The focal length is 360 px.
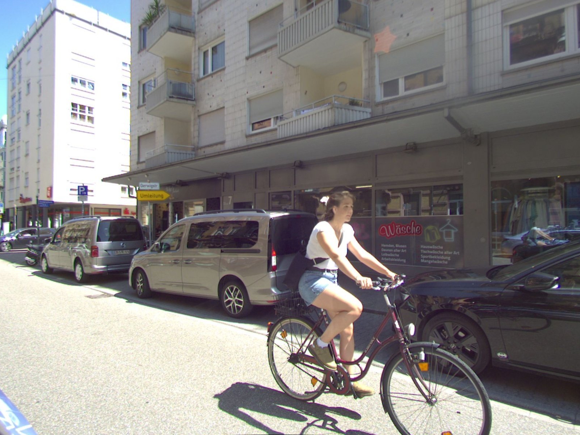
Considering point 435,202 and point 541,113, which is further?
point 435,202

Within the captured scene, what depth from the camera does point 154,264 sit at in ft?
24.4

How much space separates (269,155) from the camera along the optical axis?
1099cm

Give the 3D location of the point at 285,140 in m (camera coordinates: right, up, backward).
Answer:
(-0.13, 1.97, -9.49)

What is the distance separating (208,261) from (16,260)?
15.9 metres

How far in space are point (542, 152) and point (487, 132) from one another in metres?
1.17

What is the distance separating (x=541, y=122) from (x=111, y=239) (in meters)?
10.5

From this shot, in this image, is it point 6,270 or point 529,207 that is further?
point 6,270

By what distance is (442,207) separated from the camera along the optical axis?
1524 cm

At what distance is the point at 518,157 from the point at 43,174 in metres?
32.6

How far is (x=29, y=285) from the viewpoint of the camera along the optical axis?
10117 millimetres

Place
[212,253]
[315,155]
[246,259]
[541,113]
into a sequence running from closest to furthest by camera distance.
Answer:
[246,259] < [212,253] < [541,113] < [315,155]

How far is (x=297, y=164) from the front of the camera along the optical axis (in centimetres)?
1181

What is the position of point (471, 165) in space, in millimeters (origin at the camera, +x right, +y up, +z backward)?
(4189, 1175, -8482)

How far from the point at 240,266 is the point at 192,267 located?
1237 millimetres

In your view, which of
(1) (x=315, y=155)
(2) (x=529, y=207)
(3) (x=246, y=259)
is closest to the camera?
(3) (x=246, y=259)

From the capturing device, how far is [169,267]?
7083mm

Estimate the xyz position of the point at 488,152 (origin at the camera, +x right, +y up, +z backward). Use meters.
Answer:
(4.39, 1.41, -8.13)

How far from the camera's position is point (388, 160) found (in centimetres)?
978

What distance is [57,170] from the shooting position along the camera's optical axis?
27205mm

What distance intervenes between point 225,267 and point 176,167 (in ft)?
26.1

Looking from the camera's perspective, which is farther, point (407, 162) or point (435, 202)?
point (435, 202)

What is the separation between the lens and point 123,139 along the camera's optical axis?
31.2m
